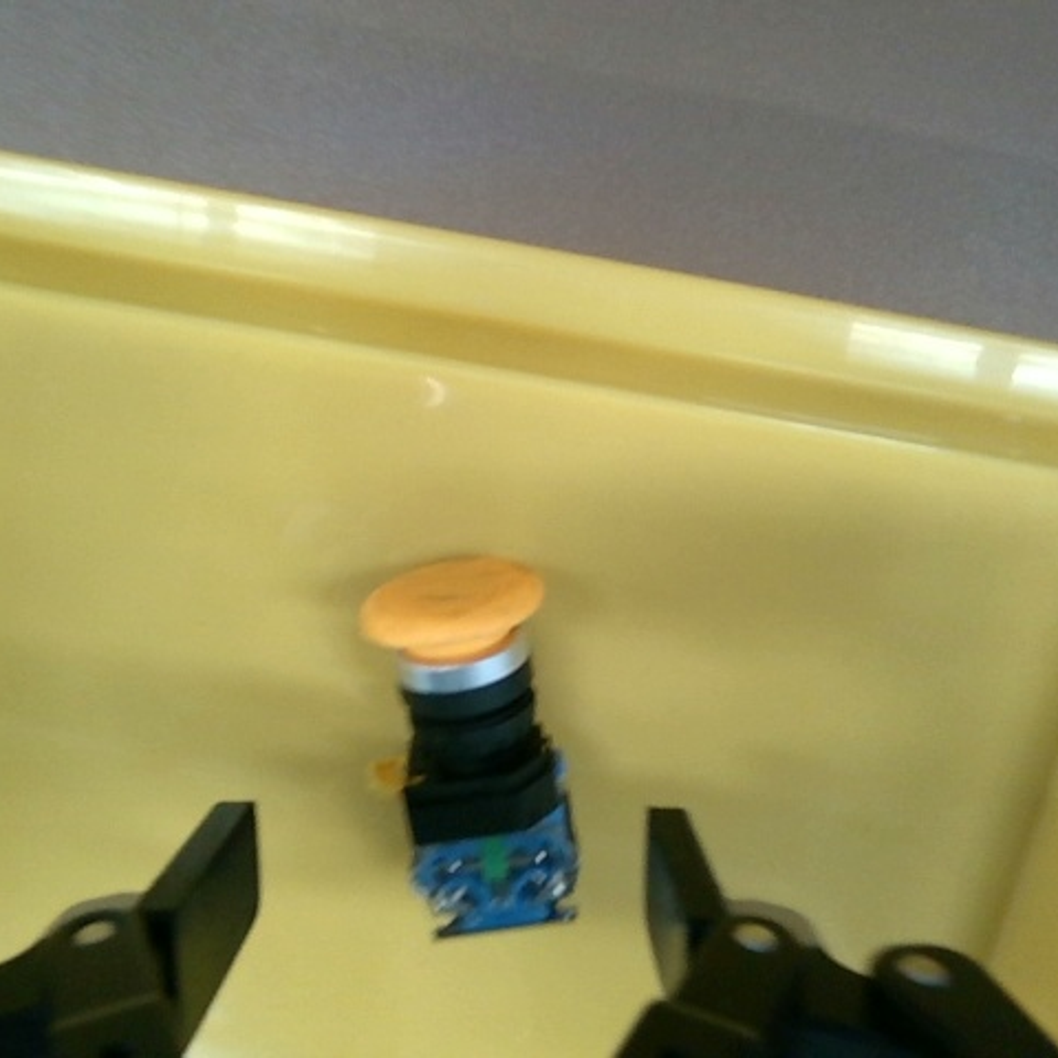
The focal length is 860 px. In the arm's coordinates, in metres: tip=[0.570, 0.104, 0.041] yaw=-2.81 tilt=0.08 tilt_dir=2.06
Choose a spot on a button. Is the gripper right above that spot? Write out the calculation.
Button: pixel (463, 726)
Where the gripper would land: (461, 800)
Error right in the picture: about 0.001 m
Error up in the picture: about 0.016 m
Picture right, in the arm's axes = (cos(yaw), sin(yaw)) = (cos(-2.81), sin(-2.81)) = (-0.946, -0.326)
Picture up, in the arm's axes = (-sin(yaw), cos(yaw)) = (0.326, -0.946)
Move = error right * picture right + error up * picture up = 0.001 * (-0.946, -0.326) + 0.016 * (0.326, -0.946) = (0.004, -0.015) m
Target = tip + move = (0.570, 0.104) + (0.004, -0.015) = (0.574, 0.089) m
Distance to move = sqrt(0.004^2 + (-0.015)^2) = 0.016 m
Lined up (within 0.02 m)? 0.016 < 0.02, so yes
